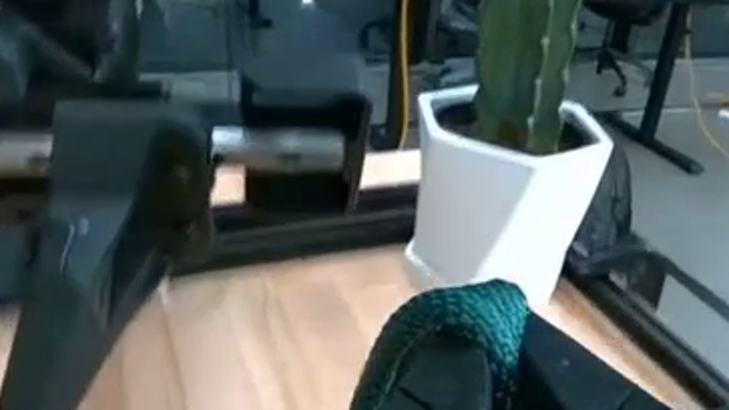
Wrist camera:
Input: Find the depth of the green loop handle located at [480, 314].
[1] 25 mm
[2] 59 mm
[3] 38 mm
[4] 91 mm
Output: 4
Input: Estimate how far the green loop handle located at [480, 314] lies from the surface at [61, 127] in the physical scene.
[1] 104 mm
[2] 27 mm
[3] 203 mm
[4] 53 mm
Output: 1
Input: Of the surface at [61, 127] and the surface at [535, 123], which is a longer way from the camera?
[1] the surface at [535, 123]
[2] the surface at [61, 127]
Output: 1
